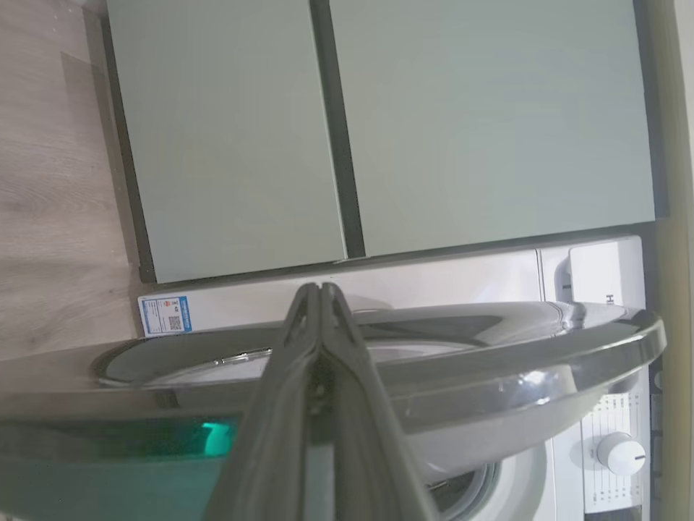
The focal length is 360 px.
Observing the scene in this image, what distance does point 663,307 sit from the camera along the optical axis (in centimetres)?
47.2

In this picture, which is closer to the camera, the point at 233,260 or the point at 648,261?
the point at 648,261

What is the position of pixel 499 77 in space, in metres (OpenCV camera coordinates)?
(0.198, -0.240, 0.463)

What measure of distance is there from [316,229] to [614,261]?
1.342 ft

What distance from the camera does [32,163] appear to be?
1.851ft

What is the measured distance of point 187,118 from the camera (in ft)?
1.902

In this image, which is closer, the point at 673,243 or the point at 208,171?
the point at 673,243

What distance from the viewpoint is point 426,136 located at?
1.614ft

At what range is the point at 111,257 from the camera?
698 millimetres

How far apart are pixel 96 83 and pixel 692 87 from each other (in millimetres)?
977

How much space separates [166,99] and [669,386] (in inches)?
34.71

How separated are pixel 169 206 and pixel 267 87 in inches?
10.50

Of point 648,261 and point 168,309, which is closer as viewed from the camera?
point 648,261

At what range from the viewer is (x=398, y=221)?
51.4 cm

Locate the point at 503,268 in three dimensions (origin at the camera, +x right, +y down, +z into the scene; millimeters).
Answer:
(214, 10, 499)

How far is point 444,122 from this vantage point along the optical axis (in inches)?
19.10

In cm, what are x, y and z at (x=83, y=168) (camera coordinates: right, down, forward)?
(-51.8, -18.1, 65.7)

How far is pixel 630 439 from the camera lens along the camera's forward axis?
0.506 m

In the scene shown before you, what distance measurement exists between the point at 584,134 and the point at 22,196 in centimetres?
84.7

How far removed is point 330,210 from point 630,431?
1.744 ft

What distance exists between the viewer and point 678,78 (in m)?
0.402
